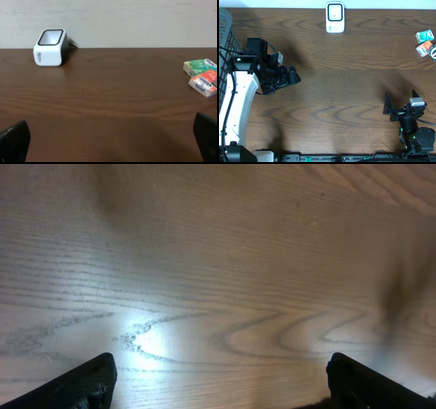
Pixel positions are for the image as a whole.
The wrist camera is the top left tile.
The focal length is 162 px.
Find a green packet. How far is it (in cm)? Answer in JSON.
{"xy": [202, 66], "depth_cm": 41.7}
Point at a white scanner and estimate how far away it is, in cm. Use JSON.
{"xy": [51, 47], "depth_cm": 47.9}
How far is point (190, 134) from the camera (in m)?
0.276
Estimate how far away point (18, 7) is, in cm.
56.5
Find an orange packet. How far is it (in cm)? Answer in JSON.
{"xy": [204, 82], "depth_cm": 36.2}
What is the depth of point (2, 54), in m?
0.607
